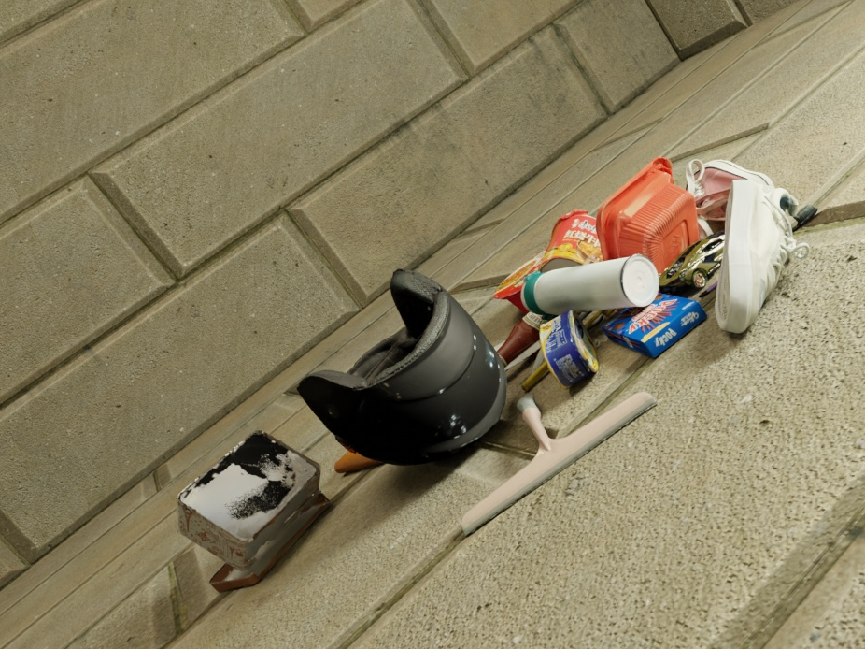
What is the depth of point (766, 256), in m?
0.931
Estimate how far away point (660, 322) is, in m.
1.071
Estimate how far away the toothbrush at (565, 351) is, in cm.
122.1
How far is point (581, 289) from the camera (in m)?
1.141
